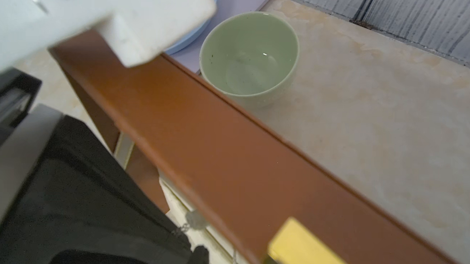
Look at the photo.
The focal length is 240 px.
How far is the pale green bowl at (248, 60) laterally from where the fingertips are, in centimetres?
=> 2.2 to the right
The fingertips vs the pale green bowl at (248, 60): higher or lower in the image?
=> lower
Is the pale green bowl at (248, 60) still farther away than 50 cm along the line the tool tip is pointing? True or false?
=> false
